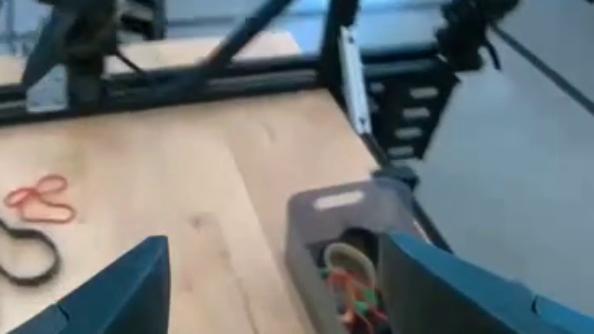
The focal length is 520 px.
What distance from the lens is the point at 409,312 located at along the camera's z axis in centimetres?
9.6

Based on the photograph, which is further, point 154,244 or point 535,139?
point 535,139

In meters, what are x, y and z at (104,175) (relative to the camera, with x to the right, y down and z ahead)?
(-0.241, 0.010, 0.628)

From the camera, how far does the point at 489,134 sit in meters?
2.199

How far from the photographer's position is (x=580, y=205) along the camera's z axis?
1.962 m

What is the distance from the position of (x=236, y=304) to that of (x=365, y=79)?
45.0 centimetres

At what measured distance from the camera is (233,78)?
78.9 centimetres

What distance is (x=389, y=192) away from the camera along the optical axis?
22.71 inches

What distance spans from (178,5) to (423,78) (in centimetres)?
193.1

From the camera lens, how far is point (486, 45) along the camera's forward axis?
904 millimetres

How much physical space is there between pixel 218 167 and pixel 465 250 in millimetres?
1258

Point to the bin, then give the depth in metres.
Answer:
(349, 286), 0.523 metres

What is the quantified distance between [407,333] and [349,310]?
418 mm

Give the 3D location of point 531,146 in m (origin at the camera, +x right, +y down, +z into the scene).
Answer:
(0.905, -0.084, 2.181)

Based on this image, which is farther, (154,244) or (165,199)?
(165,199)

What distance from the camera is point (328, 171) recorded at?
0.694 m

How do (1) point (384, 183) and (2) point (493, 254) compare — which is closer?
(1) point (384, 183)

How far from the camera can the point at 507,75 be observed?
2563 millimetres
